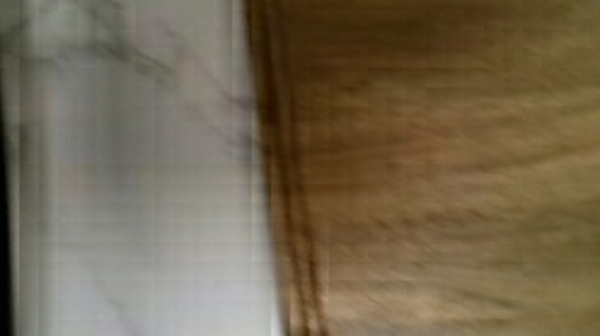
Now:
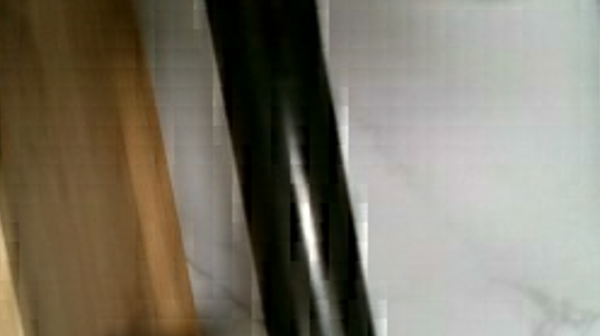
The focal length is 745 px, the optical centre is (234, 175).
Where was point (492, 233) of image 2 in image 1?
out of view
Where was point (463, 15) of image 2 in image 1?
[184, 239]
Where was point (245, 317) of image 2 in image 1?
out of view
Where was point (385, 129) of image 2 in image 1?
[129, 311]
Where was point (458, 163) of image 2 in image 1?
out of view
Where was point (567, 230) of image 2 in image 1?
out of view
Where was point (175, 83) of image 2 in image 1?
out of view
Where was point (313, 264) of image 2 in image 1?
out of view
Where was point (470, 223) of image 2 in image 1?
out of view
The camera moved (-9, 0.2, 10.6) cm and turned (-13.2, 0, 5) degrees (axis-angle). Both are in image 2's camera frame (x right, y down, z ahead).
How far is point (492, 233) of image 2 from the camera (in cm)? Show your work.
Match in image 1: out of view, so can't triangulate
Depth ≈ 22.5 cm
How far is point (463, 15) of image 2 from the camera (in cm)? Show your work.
Match in image 1: (184, 239)
Lens distortion: small
Corrected for the turn = (184, 239) rotated by (13.2, 0, -5) degrees = (182, 71)
Shift in x = 182 - 463 = -281 px
Pixels from centre = 182 - 234 = -52 px
Depth = (focal length * move right - pixels from centre * move ahead) / shift = (745 * (-9) - (-52) * 10.6) / (-281) = (-6705 - (-551.2)) / (-281) = -6153.8 / (-281) = 21.9 cm
